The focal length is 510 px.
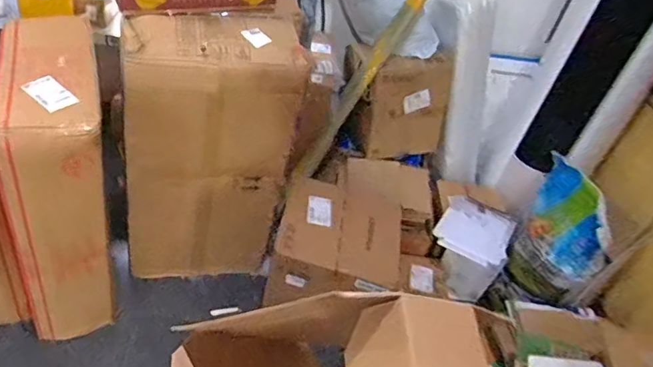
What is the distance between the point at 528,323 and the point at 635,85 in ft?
1.985

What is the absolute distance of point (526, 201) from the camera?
153.3cm

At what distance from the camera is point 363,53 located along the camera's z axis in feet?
5.292

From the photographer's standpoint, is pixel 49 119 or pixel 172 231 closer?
pixel 49 119

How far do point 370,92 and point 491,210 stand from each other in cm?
47.5

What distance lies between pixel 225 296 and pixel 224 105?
27.04 inches

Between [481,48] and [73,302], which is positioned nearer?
[73,302]

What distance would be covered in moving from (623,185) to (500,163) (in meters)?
0.280

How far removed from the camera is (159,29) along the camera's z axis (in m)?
1.164

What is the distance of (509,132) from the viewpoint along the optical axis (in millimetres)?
1489

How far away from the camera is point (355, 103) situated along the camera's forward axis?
5.252 ft

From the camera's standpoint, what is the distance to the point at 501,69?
1501mm

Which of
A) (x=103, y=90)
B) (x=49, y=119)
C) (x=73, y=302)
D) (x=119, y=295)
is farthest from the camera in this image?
(x=103, y=90)

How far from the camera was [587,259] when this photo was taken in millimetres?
1343

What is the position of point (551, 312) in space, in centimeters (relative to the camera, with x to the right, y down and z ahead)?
(53.6, 31.2, 139.6)

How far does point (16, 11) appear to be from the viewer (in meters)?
1.526

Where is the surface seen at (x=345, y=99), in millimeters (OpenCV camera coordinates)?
(51, -261, 1607)

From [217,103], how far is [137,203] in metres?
0.408

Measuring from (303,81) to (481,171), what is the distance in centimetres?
64.3

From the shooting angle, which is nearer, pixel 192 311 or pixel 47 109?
pixel 47 109

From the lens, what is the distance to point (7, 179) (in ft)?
3.102

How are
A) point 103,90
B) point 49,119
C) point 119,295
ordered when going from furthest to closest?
point 103,90, point 119,295, point 49,119

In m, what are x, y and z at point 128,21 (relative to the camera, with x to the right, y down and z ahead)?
(-0.470, -0.386, 1.141)
